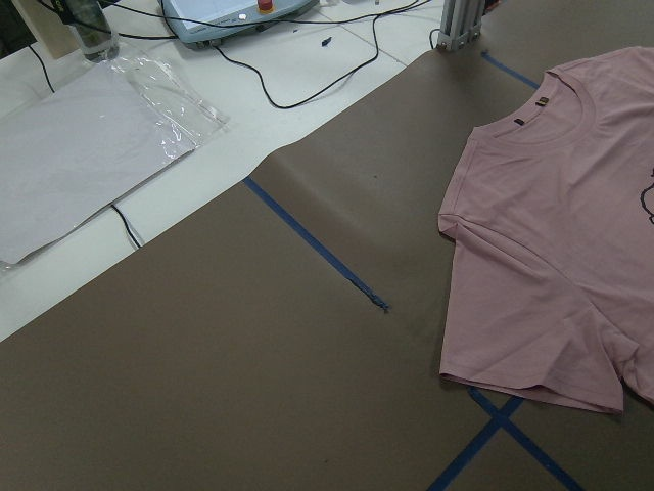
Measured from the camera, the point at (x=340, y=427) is 44.1 cm away.
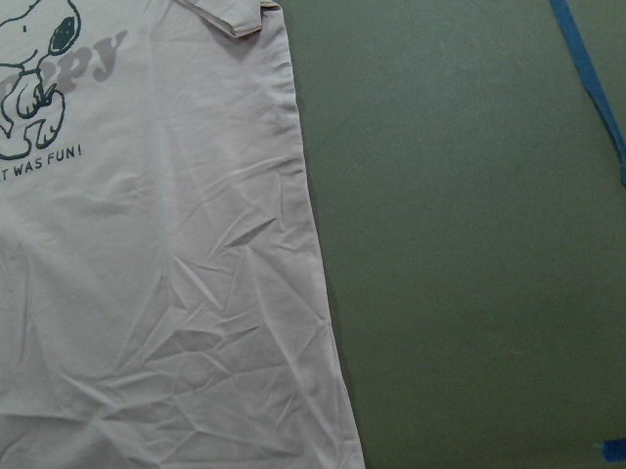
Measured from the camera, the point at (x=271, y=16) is 36.3 cm away.
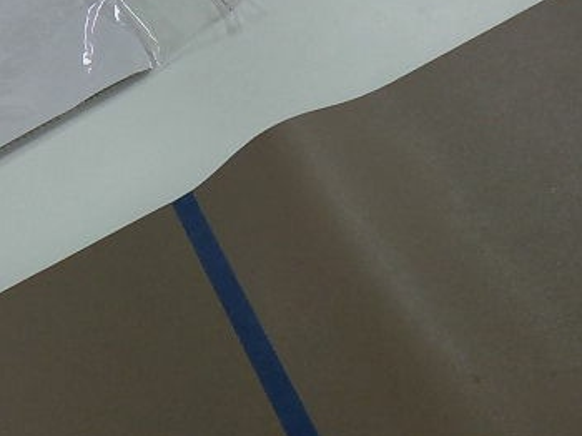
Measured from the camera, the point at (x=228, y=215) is 32.3 cm away.
